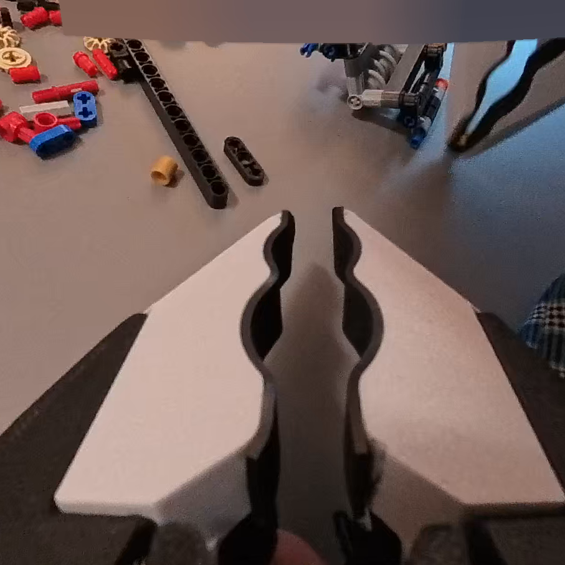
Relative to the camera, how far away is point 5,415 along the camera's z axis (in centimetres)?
14.0

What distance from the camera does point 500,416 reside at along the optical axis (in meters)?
0.073

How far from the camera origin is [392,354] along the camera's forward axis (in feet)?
0.277

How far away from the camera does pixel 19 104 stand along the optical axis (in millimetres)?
191

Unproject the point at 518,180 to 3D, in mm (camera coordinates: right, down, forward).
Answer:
(112, -49, 228)

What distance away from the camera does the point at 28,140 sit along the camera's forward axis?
178 millimetres

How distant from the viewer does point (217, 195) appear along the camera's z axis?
0.589 ft

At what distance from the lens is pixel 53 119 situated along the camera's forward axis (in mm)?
182

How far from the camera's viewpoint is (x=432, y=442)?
70 mm

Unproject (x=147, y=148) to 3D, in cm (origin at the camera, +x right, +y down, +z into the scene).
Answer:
(-5.0, -5.2, 19.4)

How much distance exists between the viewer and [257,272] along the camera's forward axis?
0.106 meters
